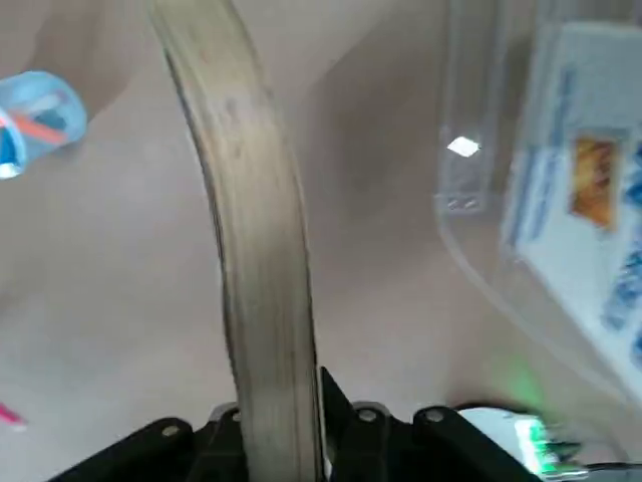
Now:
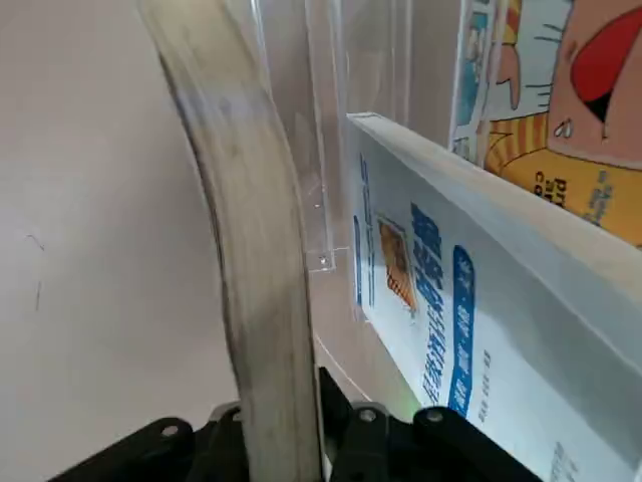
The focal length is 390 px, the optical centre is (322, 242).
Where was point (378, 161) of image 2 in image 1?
[599, 62]
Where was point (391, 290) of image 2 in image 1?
[574, 214]
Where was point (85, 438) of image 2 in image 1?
[212, 344]
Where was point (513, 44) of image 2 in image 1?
out of view
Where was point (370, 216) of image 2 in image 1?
[561, 136]
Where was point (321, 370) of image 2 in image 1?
on the gripper
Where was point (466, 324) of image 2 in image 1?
out of view
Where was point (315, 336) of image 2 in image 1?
[440, 285]
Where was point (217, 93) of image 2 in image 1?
moved
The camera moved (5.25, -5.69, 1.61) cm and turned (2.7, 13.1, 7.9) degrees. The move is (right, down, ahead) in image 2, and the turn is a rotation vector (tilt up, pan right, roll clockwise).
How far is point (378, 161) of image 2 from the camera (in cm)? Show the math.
Match in image 1: (599, 62)
Lens distortion: small
Without the rotation = (599, 62) rotated by (-2.7, -13.1, -7.9) degrees = (457, 77)
Parallax in y = 77 − 161 = -84 px
Pixels from centre = 77 − 242 = -165 px
Depth = (focal length × move down − pixels from centre × move ahead) ÷ parallax = (390 × (-5.69) − (-165) × 1.61) ÷ (-84) = (-2219.1 − (-265.65)) ÷ (-84) = -1953.45 ÷ (-84) = 23.3 cm
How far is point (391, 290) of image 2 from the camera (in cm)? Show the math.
Match in image 1: (574, 214)
Lens distortion: small
Without the rotation = (574, 214) rotated by (-2.7, -13.1, -7.9) degrees = (458, 210)
Parallax in y = 210 − 290 = -80 px
Pixels from centre = 210 − 242 = -32 px
Depth = (focal length × move down − pixels from centre × move ahead) ÷ parallax = (390 × (-5.69) − (-32) × 1.61) ÷ (-80) = (-2219.1 − (-51.52)) ÷ (-80) = -2167.58 ÷ (-80) = 27.1 cm
